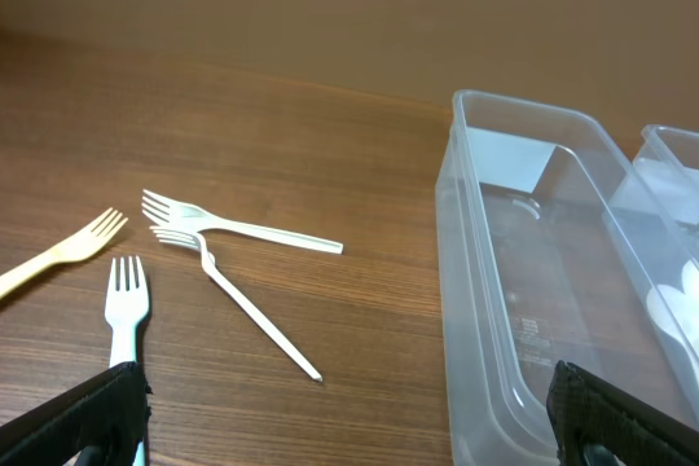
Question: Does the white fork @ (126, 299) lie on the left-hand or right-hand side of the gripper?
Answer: Left

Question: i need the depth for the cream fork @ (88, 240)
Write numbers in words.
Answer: Thirty-one centimetres

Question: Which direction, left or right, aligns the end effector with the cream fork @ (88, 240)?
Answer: Left

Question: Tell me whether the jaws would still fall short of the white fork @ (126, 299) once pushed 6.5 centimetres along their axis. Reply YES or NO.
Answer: YES

